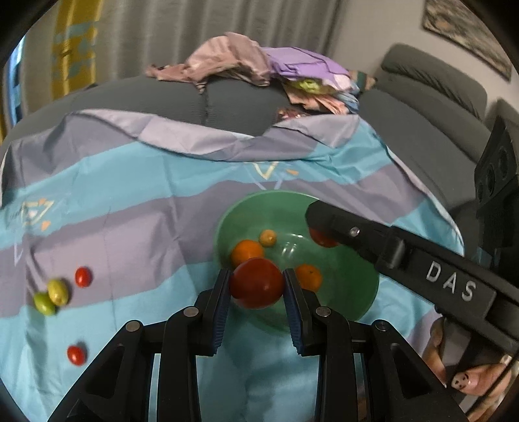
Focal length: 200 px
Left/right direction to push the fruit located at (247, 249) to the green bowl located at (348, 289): right.
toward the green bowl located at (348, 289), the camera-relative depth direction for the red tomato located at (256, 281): farther
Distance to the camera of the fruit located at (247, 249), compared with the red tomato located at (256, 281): farther.
